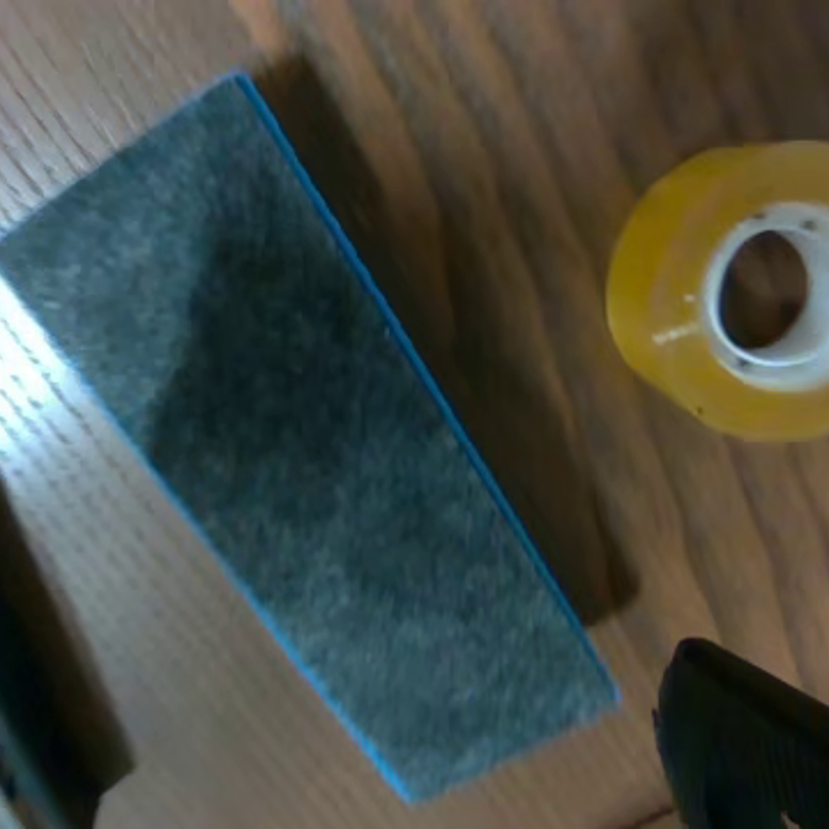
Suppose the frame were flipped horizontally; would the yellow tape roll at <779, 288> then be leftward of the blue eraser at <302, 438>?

yes

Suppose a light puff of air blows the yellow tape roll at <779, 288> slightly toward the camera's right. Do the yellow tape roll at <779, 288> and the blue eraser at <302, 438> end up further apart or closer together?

further apart

